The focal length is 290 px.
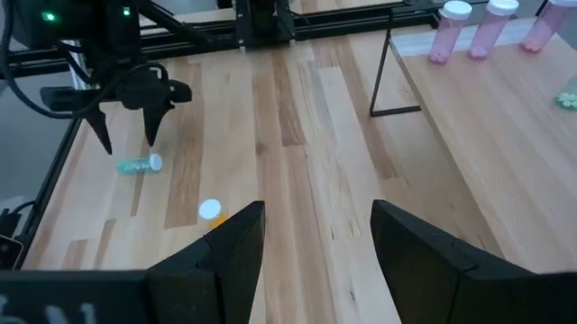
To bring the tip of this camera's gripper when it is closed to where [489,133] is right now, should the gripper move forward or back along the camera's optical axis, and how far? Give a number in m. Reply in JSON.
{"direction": "forward", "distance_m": 0.169}

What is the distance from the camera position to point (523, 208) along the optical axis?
23.4 cm

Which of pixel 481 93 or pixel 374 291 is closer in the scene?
pixel 481 93

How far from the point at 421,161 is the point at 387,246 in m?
0.386

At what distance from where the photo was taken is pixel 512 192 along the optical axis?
242 millimetres

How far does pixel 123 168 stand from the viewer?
0.455 meters

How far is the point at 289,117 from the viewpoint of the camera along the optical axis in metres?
0.509

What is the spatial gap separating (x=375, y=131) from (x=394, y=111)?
5.9cm

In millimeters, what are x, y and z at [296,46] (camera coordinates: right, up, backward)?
(8, 252, -630)

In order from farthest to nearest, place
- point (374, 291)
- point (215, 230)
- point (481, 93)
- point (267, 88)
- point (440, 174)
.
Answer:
point (267, 88) → point (440, 174) → point (374, 291) → point (481, 93) → point (215, 230)

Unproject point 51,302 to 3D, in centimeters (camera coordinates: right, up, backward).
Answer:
(-3.0, -1.8, -3.6)

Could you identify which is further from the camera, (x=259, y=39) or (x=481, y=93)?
(x=259, y=39)

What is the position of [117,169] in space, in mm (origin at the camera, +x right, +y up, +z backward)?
(-278, -10, -461)

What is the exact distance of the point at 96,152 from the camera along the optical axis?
491mm

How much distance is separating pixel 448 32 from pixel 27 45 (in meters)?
0.451

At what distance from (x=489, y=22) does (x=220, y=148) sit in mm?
390

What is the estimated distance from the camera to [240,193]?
1.407ft

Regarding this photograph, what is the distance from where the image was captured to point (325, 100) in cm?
52.8

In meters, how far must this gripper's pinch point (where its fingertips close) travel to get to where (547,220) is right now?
0.224

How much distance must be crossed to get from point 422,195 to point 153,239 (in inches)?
14.71

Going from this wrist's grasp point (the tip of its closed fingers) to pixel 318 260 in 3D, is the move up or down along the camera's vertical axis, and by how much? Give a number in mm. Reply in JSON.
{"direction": "down", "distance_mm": 103}

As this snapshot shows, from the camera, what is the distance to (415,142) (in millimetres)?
460

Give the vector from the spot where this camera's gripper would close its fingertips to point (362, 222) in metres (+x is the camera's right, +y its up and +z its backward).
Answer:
(0.083, -0.061, -0.280)

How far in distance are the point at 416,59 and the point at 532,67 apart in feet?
0.410

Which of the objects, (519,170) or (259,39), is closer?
(519,170)

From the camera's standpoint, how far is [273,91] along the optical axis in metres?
0.552

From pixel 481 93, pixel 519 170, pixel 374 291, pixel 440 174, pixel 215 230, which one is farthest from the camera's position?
pixel 440 174
